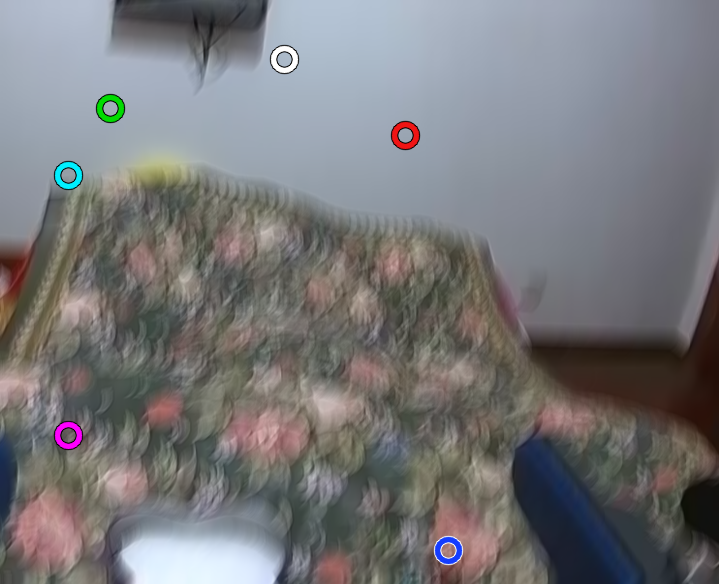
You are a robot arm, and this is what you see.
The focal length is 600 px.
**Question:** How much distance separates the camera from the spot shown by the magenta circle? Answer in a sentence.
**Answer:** The depth of the spot shown by the magenta circle is 38 cm.

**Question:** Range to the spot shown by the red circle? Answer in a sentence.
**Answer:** The spot shown by the red circle lies at roughly 171 cm from the camera.

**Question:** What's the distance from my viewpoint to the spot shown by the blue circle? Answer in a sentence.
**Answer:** The spot shown by the blue circle has a depth from the camera of 37 cm.

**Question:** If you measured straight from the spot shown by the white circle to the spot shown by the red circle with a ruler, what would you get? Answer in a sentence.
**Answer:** Going straight from the spot shown by the white circle to the spot shown by the red circle covers 42 cm.

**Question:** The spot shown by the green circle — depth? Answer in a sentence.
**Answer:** From where the picture was taken, the spot shown by the green circle is about 147 cm away.

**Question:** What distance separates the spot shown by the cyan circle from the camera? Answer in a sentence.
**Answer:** In camera coordinates, the spot shown by the cyan circle has a depth of 151 cm.

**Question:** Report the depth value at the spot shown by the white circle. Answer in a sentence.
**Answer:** Along the camera's viewing axis, the spot shown by the white circle is 154 cm out.

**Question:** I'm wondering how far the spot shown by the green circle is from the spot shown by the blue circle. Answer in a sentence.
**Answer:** The distance from the spot shown by the blue circle to the spot shown by the green circle is 149 cm.

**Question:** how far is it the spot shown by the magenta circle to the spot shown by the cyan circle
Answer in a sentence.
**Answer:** The straight-line distance between the spot shown by the magenta circle and the spot shown by the cyan circle is 135 cm.

